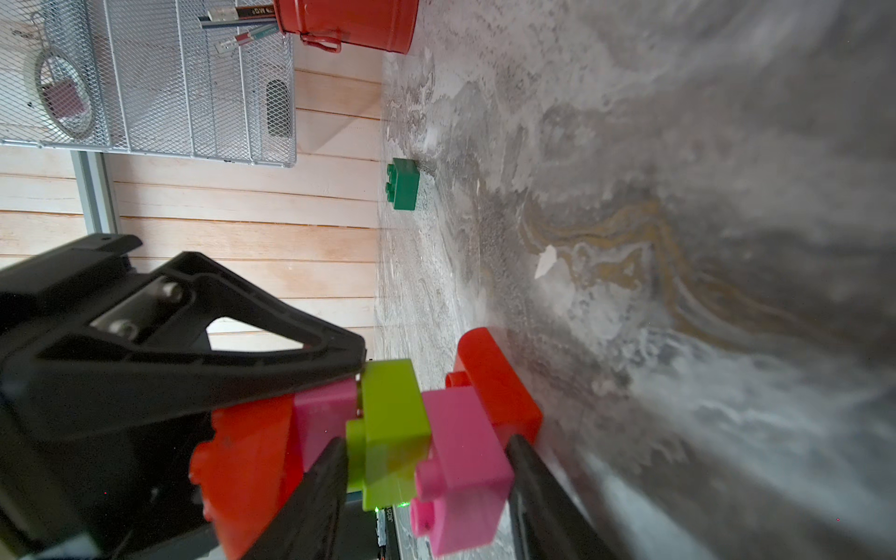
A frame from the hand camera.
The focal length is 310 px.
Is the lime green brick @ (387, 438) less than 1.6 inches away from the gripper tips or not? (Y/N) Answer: Y
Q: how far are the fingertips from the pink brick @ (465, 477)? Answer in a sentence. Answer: The distance from the fingertips to the pink brick @ (465, 477) is 0.6 inches.
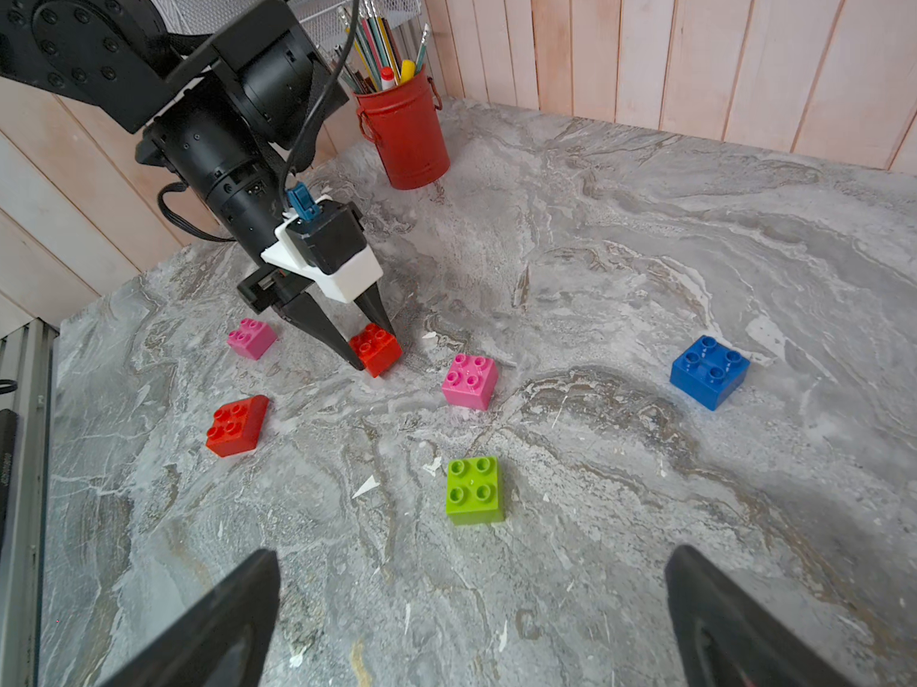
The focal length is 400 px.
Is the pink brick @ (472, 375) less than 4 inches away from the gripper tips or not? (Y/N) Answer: N
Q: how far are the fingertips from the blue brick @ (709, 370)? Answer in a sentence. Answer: The distance from the fingertips to the blue brick @ (709, 370) is 8.6 inches.
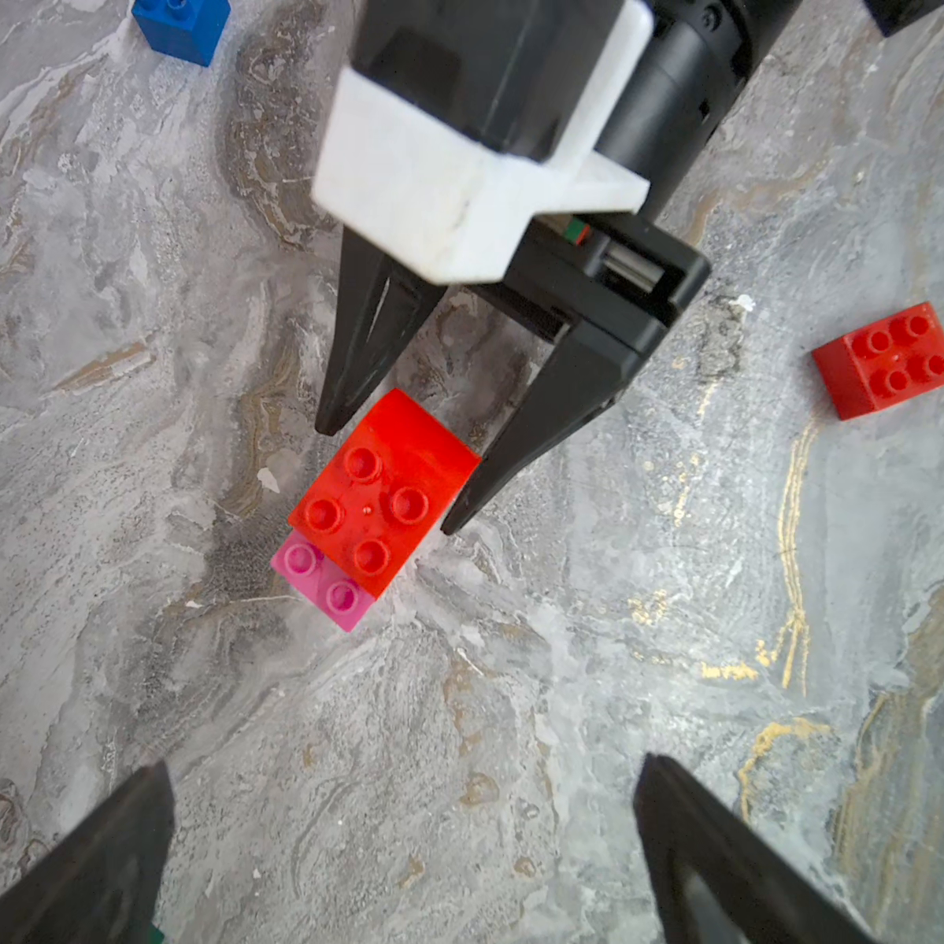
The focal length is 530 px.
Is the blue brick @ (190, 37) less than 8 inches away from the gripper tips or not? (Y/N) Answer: N
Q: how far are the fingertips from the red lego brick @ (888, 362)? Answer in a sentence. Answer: The distance from the fingertips to the red lego brick @ (888, 362) is 9.7 inches.
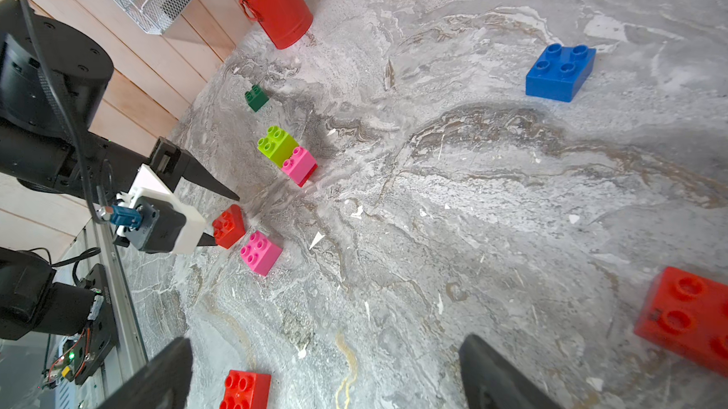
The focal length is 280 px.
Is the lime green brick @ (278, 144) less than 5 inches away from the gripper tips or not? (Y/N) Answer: N
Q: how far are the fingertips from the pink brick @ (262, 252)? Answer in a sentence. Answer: The distance from the fingertips to the pink brick @ (262, 252) is 8.1 inches.
